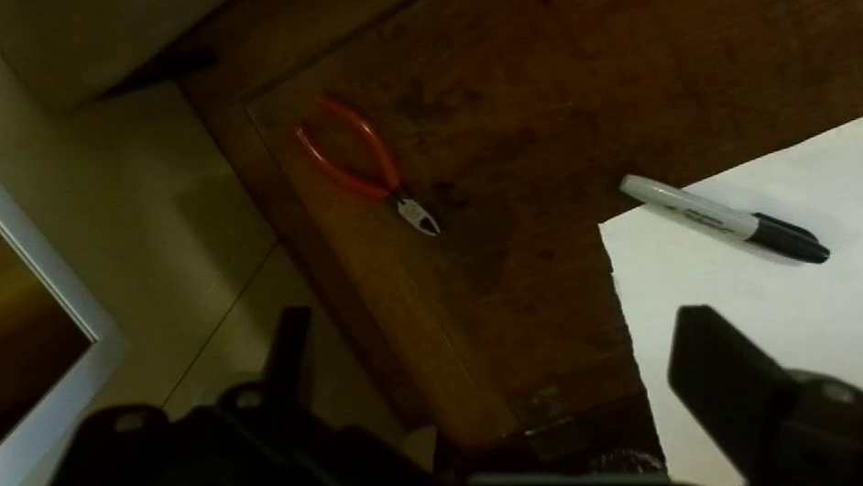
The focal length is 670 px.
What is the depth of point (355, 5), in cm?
120.6
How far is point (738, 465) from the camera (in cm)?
13.2
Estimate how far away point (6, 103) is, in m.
0.880
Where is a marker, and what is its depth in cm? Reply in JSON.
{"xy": [723, 217], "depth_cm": 43.0}
